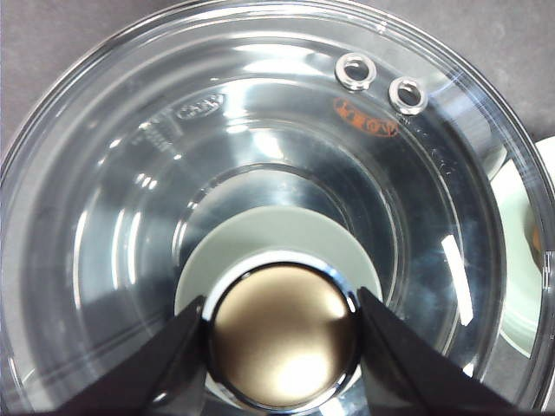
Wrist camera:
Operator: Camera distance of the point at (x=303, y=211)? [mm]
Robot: 137 mm from the camera.
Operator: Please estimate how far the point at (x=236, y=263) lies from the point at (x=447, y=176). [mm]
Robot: Around 150 mm, point to point.
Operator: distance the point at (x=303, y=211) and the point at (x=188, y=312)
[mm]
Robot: Straight line: 55 mm.
